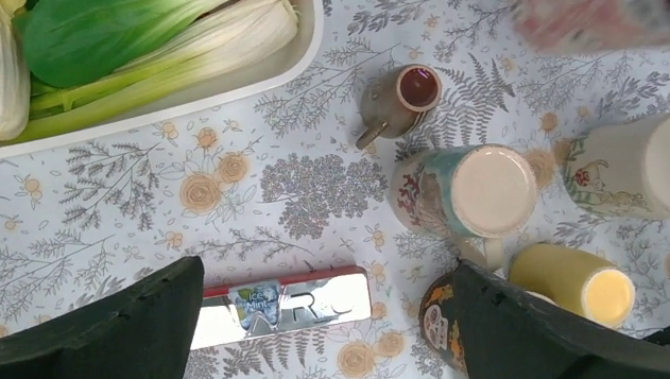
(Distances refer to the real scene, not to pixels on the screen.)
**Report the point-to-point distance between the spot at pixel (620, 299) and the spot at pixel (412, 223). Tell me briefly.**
Close to 7.9 inches.

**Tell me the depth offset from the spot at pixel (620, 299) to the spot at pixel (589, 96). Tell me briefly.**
The spot at pixel (589, 96) is 4.5 inches farther back.

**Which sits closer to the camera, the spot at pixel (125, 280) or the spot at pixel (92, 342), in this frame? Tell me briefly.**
I'd say the spot at pixel (92, 342).

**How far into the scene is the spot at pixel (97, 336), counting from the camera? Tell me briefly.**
Roughly 3.2 inches.

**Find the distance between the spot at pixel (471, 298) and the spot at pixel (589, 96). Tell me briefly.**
About 19.5 inches.

